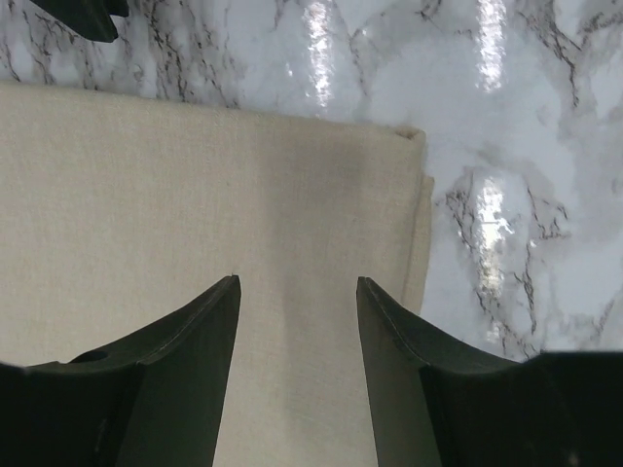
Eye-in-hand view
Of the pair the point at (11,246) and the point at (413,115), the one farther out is the point at (11,246).
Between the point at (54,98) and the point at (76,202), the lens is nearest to the point at (54,98).
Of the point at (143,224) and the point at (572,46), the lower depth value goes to the point at (572,46).
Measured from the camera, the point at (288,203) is 7.8 in away.
